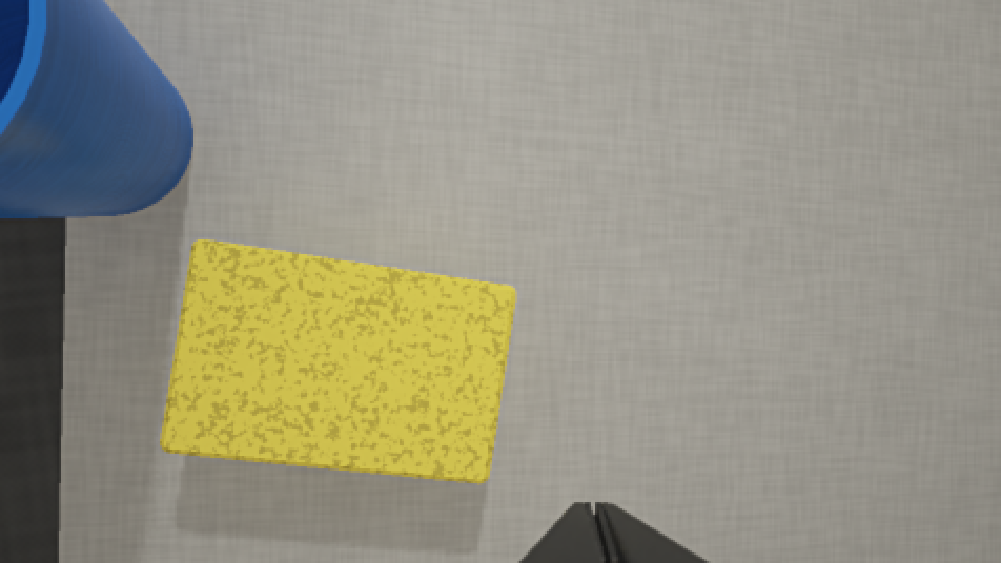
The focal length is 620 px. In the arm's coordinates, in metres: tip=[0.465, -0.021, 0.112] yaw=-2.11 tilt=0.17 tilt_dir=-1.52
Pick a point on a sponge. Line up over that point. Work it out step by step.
Sponge: at (337, 364)
Going straight down, the gripper lands at: (523, 416)
Offset right in the picture: about -0.068 m
Offset up in the picture: about 0.024 m
Picture right, in the arm's axes = (cos(yaw), sin(yaw)) = (cos(-2.11), sin(-2.11)) = (-0.513, -0.858)
Picture up, in the arm's axes = (-sin(yaw), cos(yaw)) = (0.858, -0.513)
Move = offset right * picture right + offset up * picture up = -0.068 * (-0.513, -0.858) + 0.024 * (0.858, -0.513) = (0.055, 0.046) m
Target = tip + move = (0.465, -0.021) + (0.055, 0.046) = (0.520, 0.025) m
Distance to move = sqrt(0.055^2 + 0.046^2) = 0.072 m
Lined up already (within 0.02 m)? 0.072 >= 0.02, so no
